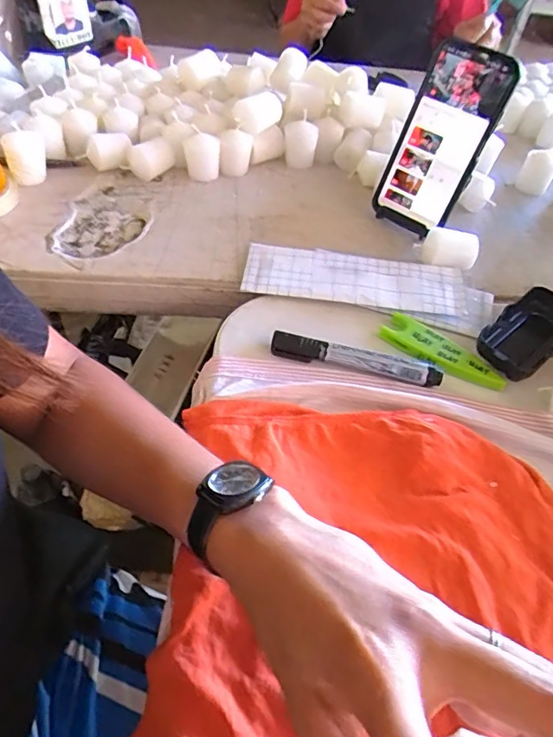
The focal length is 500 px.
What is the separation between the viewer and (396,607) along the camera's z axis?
18.5 centimetres

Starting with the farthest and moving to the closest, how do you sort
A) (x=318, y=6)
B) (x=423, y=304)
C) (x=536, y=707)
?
(x=318, y=6)
(x=423, y=304)
(x=536, y=707)

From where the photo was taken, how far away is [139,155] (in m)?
0.542

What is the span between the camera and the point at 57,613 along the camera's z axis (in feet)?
1.308

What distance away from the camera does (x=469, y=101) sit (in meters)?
0.447

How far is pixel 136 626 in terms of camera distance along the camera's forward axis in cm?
41.0

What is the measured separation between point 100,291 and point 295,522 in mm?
309

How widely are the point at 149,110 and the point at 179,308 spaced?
280mm

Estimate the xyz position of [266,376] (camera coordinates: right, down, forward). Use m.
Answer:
(-0.007, 0.006, 0.388)

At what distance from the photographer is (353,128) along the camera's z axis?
60.0cm

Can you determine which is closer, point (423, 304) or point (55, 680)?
point (55, 680)

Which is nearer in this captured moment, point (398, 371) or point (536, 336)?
point (398, 371)

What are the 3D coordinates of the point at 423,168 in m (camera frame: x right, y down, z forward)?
(0.145, -0.198, 0.489)

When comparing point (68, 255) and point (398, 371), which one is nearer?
point (398, 371)

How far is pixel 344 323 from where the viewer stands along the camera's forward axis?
0.439 meters

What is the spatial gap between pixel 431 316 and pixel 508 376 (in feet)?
0.272

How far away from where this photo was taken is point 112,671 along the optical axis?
38.1cm

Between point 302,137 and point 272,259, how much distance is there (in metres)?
0.204

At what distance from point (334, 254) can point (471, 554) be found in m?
0.287

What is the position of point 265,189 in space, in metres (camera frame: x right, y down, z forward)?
(-0.012, -0.199, 0.550)

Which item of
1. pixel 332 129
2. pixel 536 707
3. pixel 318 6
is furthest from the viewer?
pixel 318 6

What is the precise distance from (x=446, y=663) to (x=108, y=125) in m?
0.591

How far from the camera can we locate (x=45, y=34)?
67.2cm
